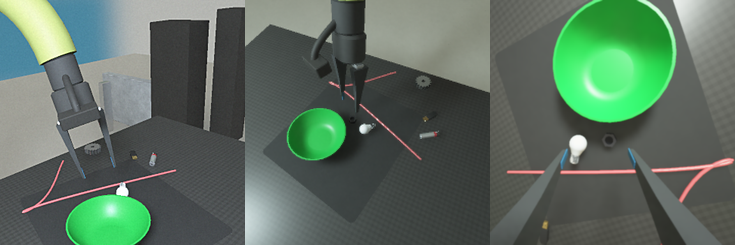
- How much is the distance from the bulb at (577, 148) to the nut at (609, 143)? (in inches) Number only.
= 2.0
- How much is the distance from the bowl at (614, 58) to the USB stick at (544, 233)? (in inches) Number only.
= 12.8
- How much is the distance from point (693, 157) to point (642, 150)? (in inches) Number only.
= 2.7
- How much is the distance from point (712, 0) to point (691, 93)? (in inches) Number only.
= 4.6
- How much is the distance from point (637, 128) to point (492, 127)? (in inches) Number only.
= 10.8
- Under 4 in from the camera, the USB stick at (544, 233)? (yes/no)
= no
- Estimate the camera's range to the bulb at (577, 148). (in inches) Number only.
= 7.4
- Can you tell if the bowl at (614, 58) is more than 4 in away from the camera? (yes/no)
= yes
